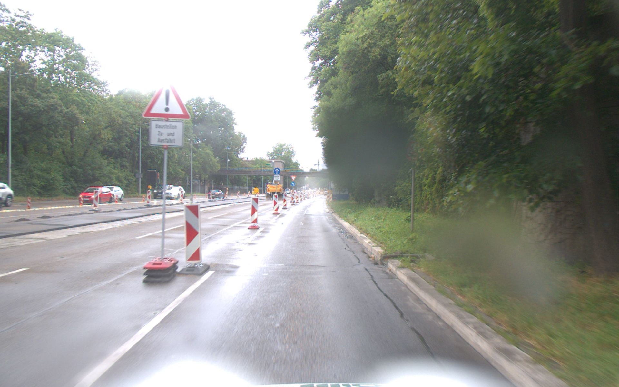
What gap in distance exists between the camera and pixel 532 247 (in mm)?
10399

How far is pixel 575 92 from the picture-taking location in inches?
264

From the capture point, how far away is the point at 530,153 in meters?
7.05

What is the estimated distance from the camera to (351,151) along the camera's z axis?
37.1m

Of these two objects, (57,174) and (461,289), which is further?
(57,174)

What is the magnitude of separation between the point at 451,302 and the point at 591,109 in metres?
3.42

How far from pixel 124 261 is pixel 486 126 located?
25.1 feet

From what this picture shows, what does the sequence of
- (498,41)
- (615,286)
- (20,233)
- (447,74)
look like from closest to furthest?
(498,41) < (615,286) < (447,74) < (20,233)

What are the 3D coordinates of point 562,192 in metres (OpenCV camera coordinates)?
(4.50, 0.04, 9.45)

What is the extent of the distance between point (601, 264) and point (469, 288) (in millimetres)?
1939

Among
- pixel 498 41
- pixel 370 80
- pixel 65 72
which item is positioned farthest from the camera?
pixel 65 72

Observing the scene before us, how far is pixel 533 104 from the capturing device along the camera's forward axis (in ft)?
24.3

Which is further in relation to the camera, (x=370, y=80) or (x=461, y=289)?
(x=370, y=80)

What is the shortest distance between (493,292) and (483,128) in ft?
8.94

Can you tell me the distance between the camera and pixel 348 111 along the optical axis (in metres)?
32.3

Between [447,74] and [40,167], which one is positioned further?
[40,167]

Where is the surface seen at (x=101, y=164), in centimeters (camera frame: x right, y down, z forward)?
(-2479, -286, 6038)

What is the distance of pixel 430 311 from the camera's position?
687 cm

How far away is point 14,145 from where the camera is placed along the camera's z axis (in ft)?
142

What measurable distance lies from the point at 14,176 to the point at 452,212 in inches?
1564

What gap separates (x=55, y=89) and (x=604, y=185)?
5494 cm

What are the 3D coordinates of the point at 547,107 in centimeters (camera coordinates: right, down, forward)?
(293, -100, 655)

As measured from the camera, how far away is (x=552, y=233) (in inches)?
383
